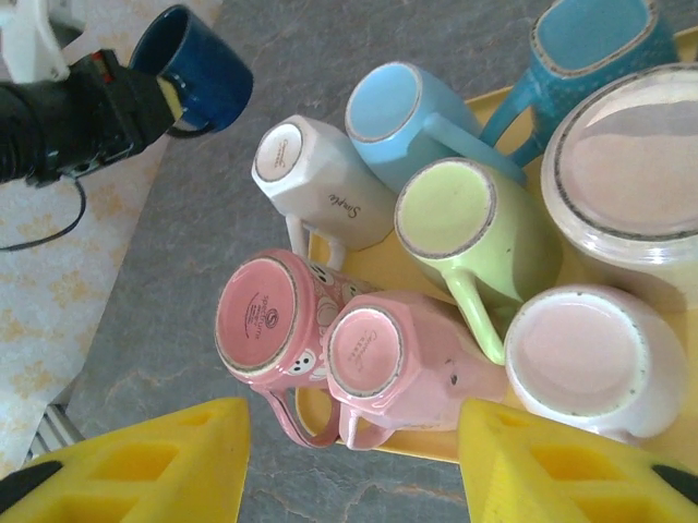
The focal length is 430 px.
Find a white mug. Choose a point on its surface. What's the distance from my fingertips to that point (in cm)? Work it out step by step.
Where the fingertips would meet: at (355, 418), depth: about 9.3 cm
White mug: at (309, 169), depth: about 28.7 cm
Forward = object depth - fingertip depth = 28.7 - 9.3 = 19.4 cm
Right of the fingertips: about -3.0 cm
Down from the fingertips: about -9.5 cm
Total distance = sqrt(forward^2 + right^2 + down^2) = sqrt(19.4^2 + (-3.0)^2 + (-9.5)^2) = 21.8 cm
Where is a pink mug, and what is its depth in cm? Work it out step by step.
Position in the image: (279, 302)
Edge pixels: (269, 402), (306, 260)
Span in pixels = sqrt((306 - 269)^2 + (402 - 260)^2) = 147 px
Actual span: about 9.6 cm
Distance from the camera = focal length * actual span / span in pixels = 430 * 9.6 / 147 = 28.1 cm
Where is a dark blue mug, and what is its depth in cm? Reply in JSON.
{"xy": [180, 49], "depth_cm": 34.3}
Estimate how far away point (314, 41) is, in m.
0.50
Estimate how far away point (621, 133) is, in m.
0.17
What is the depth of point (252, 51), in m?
0.58
